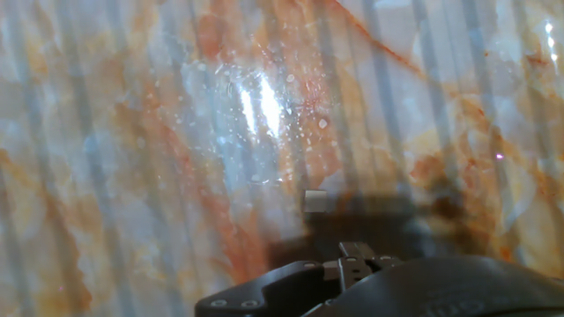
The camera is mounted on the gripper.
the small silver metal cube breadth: 2.1 centimetres
